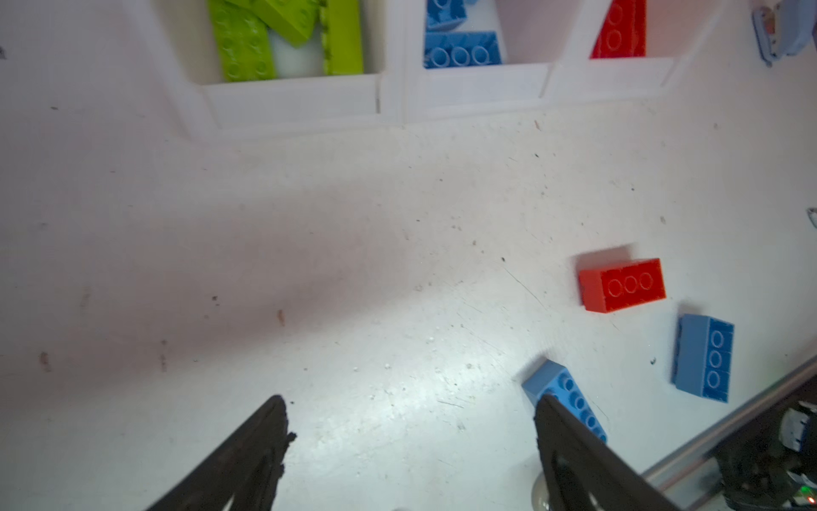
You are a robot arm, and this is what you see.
- What displacement of the small red studded plastic brick at (619, 286), in camera-frame left/right, up/down and forward/back, would make it coincide with the lime green lego at (239, 30)?
- Left: 0.275 m / up: 0.157 m / back: 0.046 m
- Please indicate whether the gripper jaws are to the right or left of the small blue brick at (704, 334) in the image.
- Left
- Within the camera frame, is the small blue brick at (704, 334) situated up or down from the lime green lego at (239, 30)?
- Down
